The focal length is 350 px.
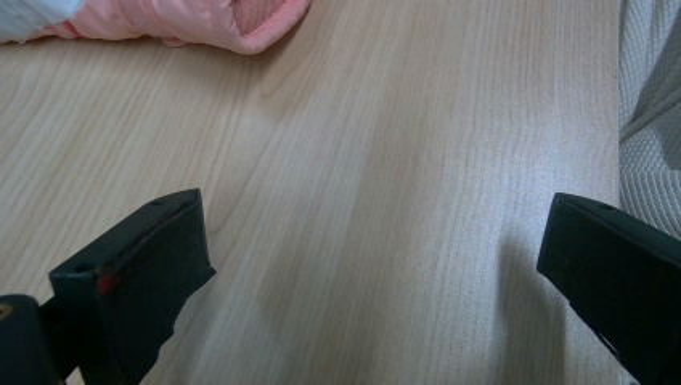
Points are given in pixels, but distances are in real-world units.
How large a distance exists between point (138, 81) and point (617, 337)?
189 mm

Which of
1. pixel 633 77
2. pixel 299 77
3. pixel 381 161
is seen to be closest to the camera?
pixel 381 161

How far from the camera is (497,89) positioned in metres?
0.127

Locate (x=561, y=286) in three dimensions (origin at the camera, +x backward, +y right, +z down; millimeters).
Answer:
(-81, 51, 22)

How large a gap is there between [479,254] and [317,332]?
5.5 cm

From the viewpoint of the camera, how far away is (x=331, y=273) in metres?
0.111

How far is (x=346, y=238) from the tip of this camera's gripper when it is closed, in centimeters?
1.1

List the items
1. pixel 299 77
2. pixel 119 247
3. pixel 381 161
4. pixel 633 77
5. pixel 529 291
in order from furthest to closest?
pixel 633 77
pixel 299 77
pixel 381 161
pixel 529 291
pixel 119 247

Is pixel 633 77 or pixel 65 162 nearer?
pixel 65 162

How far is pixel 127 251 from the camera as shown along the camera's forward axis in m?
0.065

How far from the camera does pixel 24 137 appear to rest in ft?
0.511

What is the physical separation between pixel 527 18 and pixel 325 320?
13.8 cm

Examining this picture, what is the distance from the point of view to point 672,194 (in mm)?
131

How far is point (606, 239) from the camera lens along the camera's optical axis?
6.7 cm

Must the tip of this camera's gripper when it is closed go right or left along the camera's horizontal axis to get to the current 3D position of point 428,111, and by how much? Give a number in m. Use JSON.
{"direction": "right", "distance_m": 0.023}

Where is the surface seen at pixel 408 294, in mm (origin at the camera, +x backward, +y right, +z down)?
(-105, 21, 31)

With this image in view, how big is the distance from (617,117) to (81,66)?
228 millimetres

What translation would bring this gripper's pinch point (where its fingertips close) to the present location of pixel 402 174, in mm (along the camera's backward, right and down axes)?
(-7, 12, -14)

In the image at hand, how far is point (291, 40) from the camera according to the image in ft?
0.500

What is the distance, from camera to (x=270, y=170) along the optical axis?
12.9 centimetres

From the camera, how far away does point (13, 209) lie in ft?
0.462

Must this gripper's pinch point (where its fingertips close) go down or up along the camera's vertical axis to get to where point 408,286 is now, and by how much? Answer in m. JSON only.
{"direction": "down", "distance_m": 0.021}

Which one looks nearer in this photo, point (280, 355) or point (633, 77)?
point (280, 355)

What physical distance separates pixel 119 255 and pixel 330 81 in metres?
0.103

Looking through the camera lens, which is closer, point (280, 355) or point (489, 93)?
point (280, 355)

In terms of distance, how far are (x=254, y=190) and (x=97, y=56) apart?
11.8cm

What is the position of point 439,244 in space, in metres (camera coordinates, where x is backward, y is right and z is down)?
(-0.109, 0.031, 0.016)
